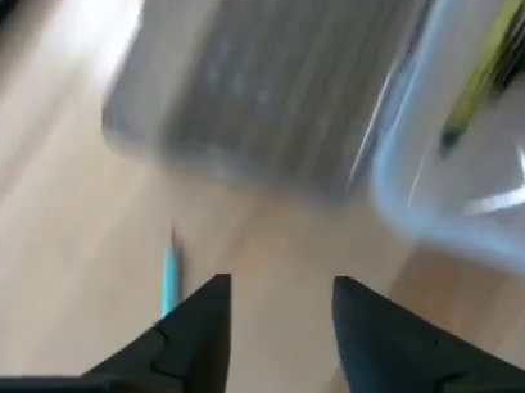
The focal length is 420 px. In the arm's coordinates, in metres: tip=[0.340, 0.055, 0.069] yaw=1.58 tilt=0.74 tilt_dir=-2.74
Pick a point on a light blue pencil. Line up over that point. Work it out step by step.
Light blue pencil: pixel (172, 274)
Spot straight below the gripper: (331, 322)
Offset right in the image ~ -0.077 m
Offset up in the image ~ 0.026 m
Image right, in the arm's axes = (cos(yaw), sin(yaw)) = (cos(1.58), sin(1.58)) = (-0.009, 1.000)
Image up, in the arm's axes = (-sin(yaw), cos(yaw)) = (-1.000, -0.009)
Move = offset right * image right + offset up * image up = -0.077 * (-0.009, 1.000) + 0.026 * (-1.000, -0.009) = (-0.025, -0.077) m
Goal = tip + move = (0.340, 0.055) + (-0.025, -0.077) = (0.315, -0.022) m
Distance to move = sqrt((-0.025)**2 + (-0.077)**2) = 0.081 m
Lined up already (within 0.02 m)? 0.081 >= 0.02, so no
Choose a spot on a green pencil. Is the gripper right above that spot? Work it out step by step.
Green pencil: pixel (471, 95)
Spot straight below the gripper: (331, 322)
Offset right in the image ~ 0.064 m
Offset up in the image ~ 0.086 m
Image right, in the arm's axes = (cos(yaw), sin(yaw)) = (cos(1.58), sin(1.58)) = (-0.009, 1.000)
Image up, in the arm's axes = (-sin(yaw), cos(yaw)) = (-1.000, -0.009)
Move = offset right * image right + offset up * image up = 0.064 * (-0.009, 1.000) + 0.086 * (-1.000, -0.009) = (-0.087, 0.063) m
Goal = tip + move = (0.340, 0.055) + (-0.087, 0.063) = (0.253, 0.118) m
Distance to move = sqrt((-0.087)**2 + 0.063**2) = 0.107 m
Lined up (within 0.02 m)? 0.107 >= 0.02, so no
